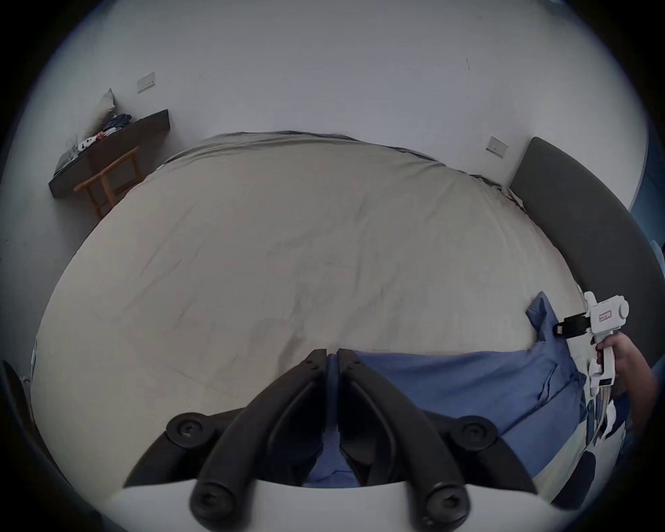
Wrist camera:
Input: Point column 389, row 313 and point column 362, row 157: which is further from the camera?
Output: Point column 362, row 157.
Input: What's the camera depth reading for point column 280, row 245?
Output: Somewhere near 0.324 meters.
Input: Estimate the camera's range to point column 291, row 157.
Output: The camera is 0.605 meters from point column 291, row 157.
